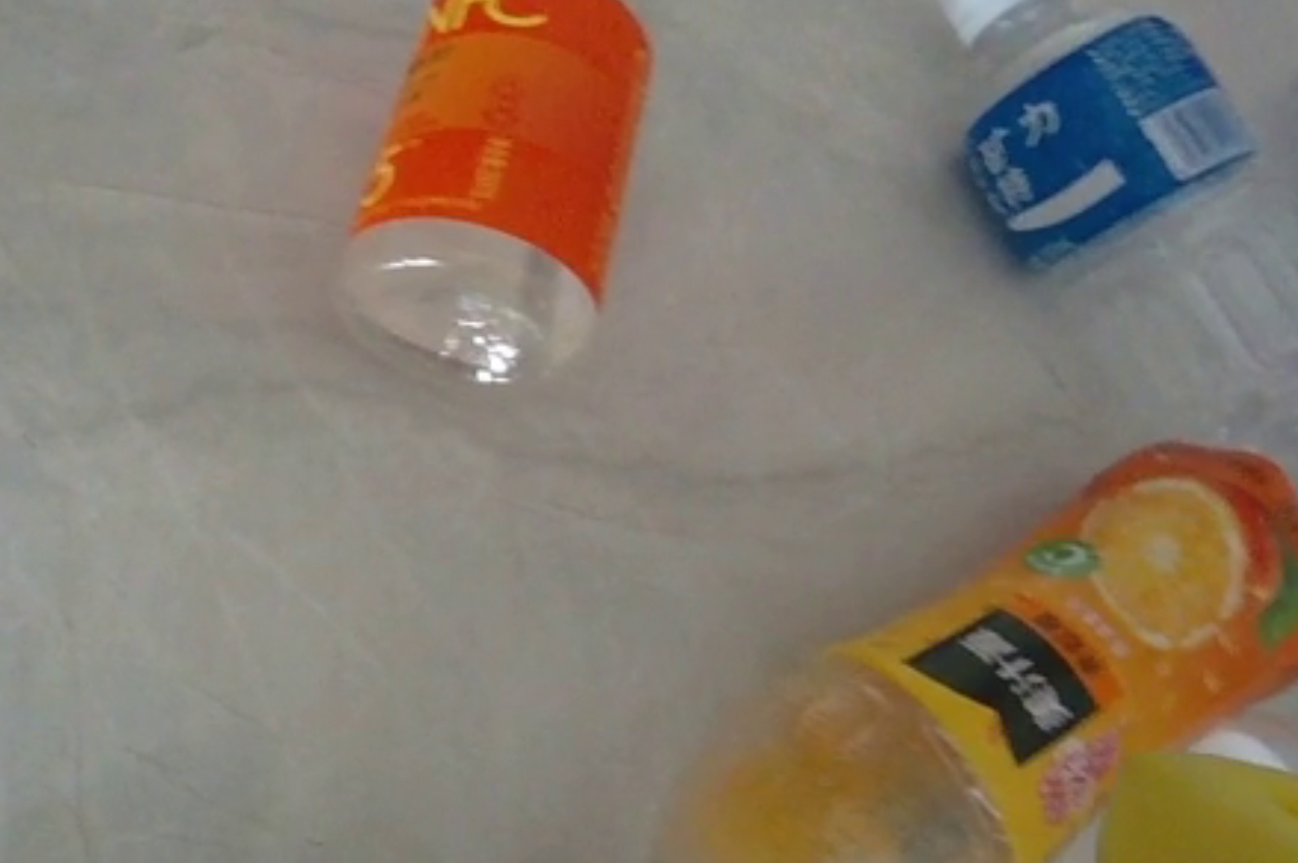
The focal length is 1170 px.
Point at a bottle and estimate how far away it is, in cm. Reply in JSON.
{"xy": [477, 258], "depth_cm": 23.8}
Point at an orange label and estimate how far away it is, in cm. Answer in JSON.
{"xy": [521, 93], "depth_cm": 25.0}
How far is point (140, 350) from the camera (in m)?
0.271
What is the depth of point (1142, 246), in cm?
31.0
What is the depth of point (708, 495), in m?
0.297
